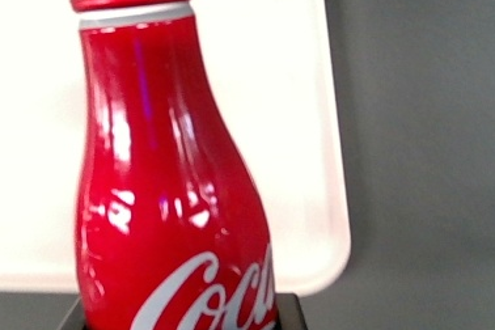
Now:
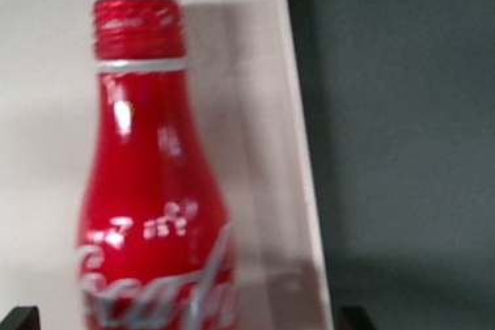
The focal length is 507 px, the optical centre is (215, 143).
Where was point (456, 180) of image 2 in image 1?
[427, 12]
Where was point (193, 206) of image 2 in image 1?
moved
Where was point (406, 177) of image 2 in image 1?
[391, 12]
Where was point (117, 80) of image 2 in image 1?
moved
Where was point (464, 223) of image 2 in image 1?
[432, 45]
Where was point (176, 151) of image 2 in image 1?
moved
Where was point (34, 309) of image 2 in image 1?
on the gripper
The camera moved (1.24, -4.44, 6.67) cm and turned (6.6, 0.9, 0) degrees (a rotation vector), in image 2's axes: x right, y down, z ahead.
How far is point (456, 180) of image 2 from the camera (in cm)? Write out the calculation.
Match in image 1: (427, 12)
Lens distortion: small
Corrected for the turn = (427, 12) rotated by (-6.6, -0.9, 0) degrees = (413, 73)
Shift in y = 73 - 180 = -107 px
Pixels from centre = 73 - 143 = -70 px
Depth = (focal length × move down - pixels from centre × move ahead) / shift = (507 × (-4.44) - (-70) × 6.67) / (-107) = (-2251.08 - (-466.9)) / (-107) = -1784.18 / (-107) = 16.7 cm
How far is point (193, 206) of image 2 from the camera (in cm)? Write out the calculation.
Match in image 1: it moved, so can't triangulate
Estimated depth ≈ 14.7 cm
